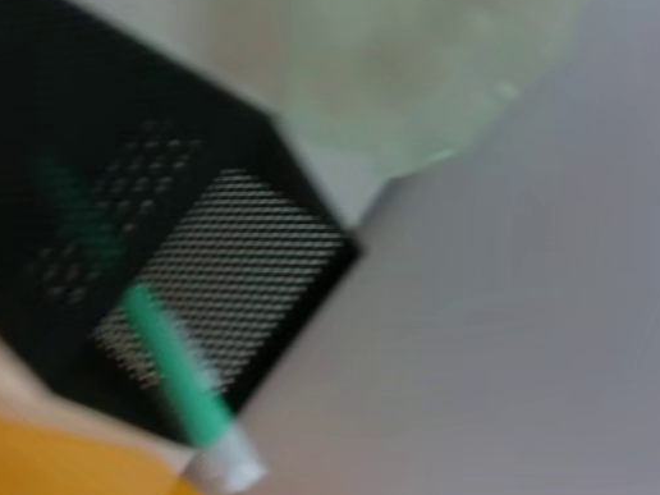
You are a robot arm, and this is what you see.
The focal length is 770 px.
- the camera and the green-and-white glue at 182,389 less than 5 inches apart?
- No.
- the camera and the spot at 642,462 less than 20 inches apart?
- Yes.
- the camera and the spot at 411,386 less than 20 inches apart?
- Yes.
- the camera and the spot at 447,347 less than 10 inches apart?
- No.
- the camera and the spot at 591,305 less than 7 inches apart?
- No.
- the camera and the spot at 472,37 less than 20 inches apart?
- Yes.
